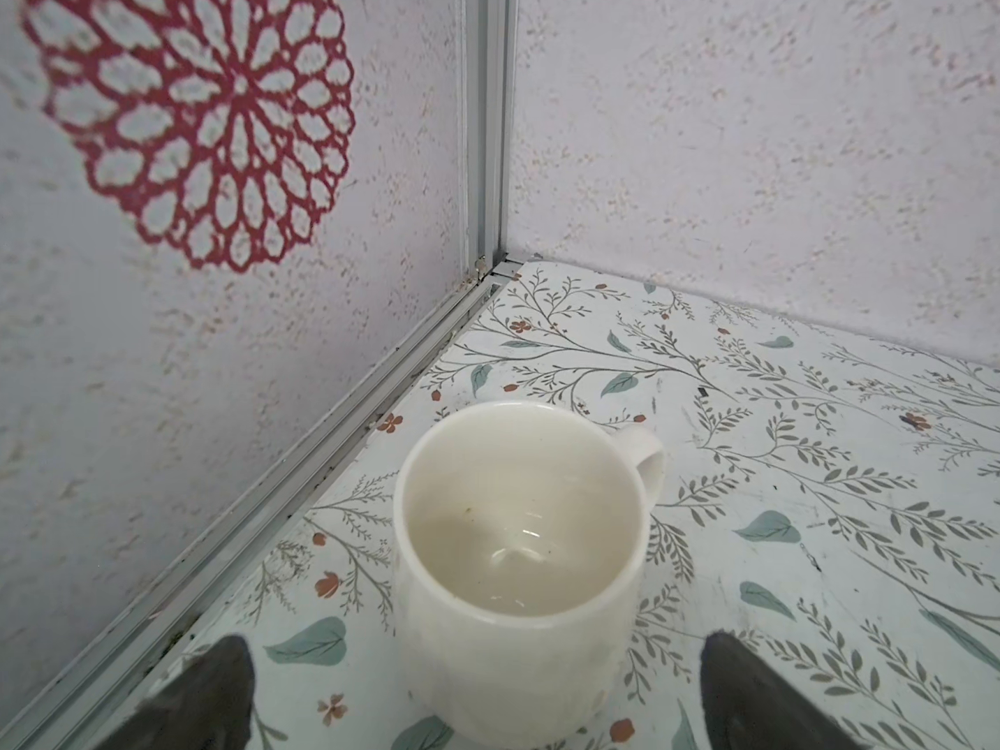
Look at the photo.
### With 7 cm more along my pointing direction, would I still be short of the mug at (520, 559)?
Yep

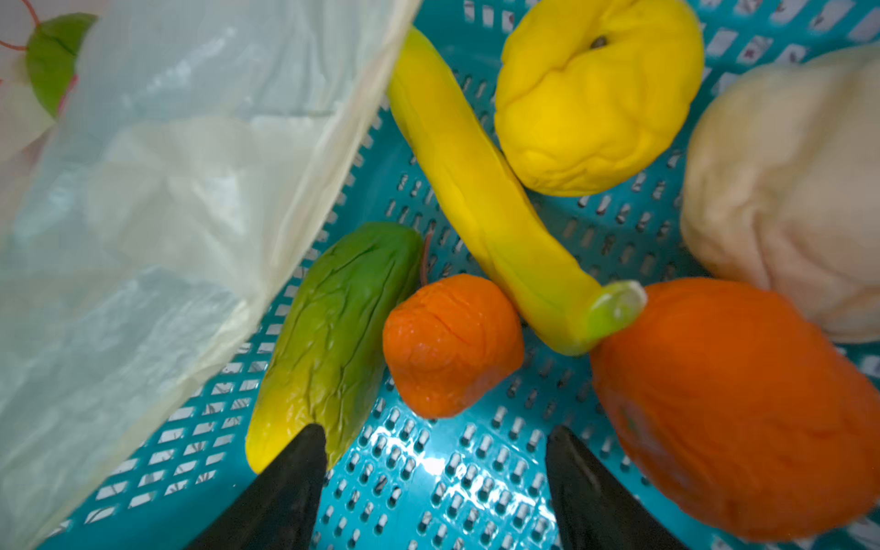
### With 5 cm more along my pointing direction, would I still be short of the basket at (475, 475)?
Nope

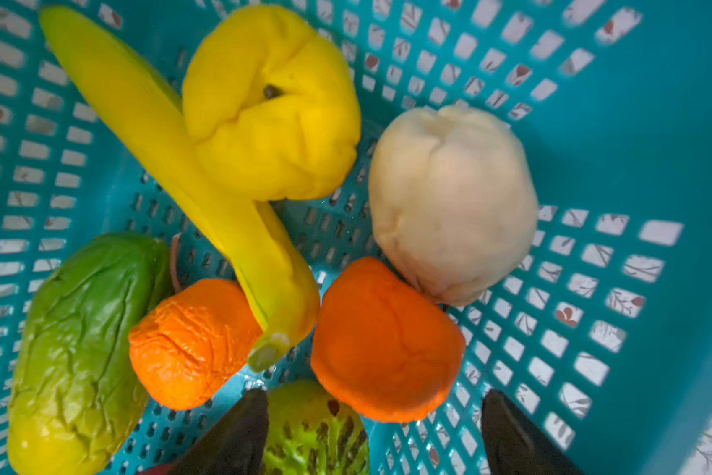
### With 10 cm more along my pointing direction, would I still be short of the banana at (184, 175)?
Nope

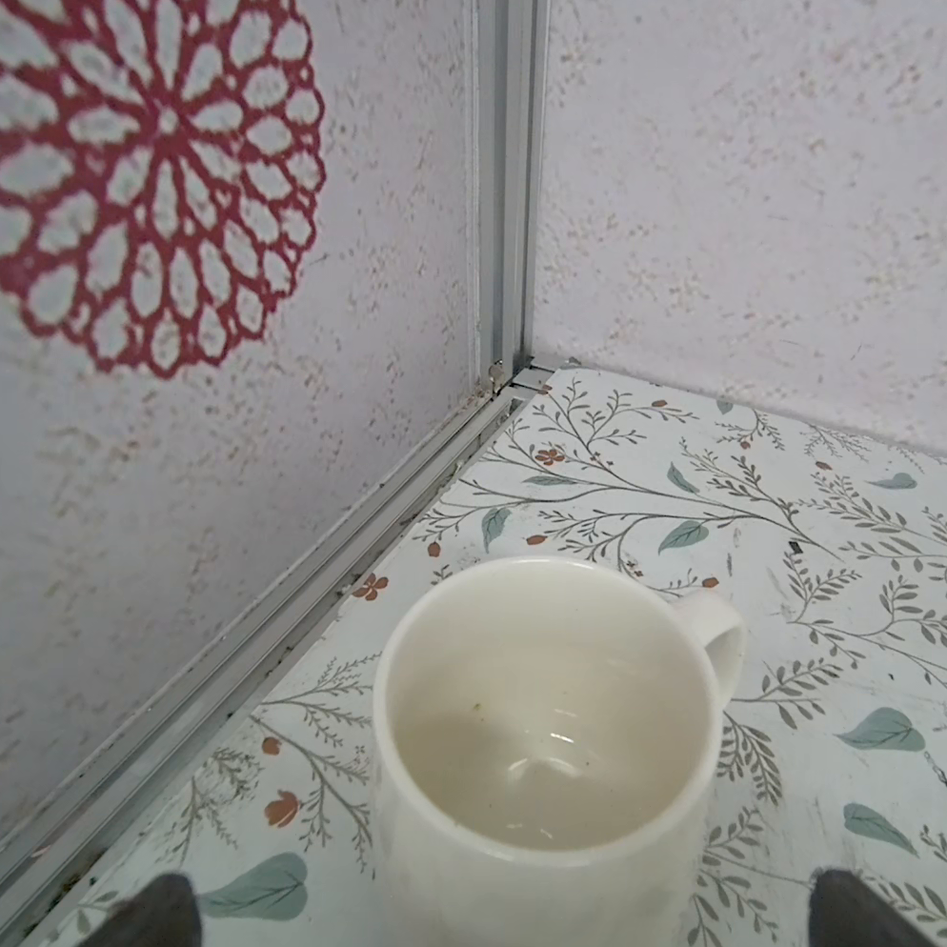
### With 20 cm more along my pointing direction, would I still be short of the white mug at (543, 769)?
Nope

